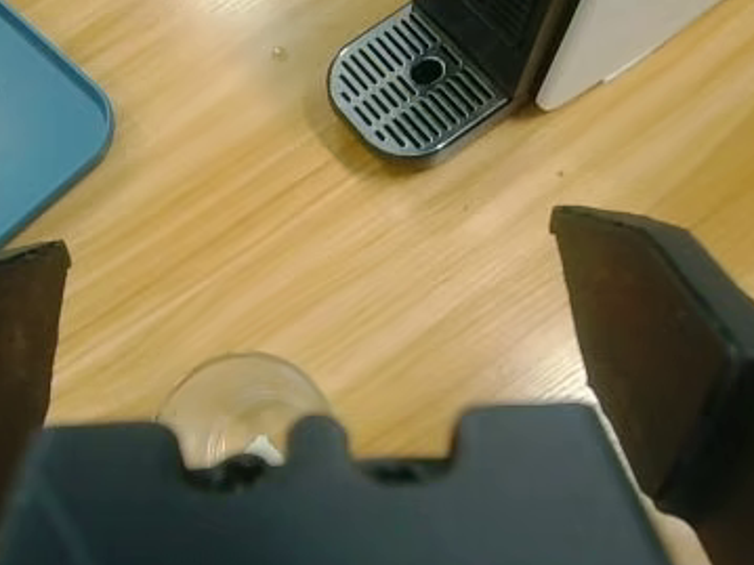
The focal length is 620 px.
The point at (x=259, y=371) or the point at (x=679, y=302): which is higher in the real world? the point at (x=679, y=302)
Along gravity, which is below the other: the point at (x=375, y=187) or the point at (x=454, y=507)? the point at (x=375, y=187)
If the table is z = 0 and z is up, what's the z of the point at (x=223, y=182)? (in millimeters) around 0 mm
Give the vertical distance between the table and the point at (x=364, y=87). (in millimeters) around 22 mm
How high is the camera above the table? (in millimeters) around 320 mm
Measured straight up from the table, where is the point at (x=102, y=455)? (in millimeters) around 263 mm
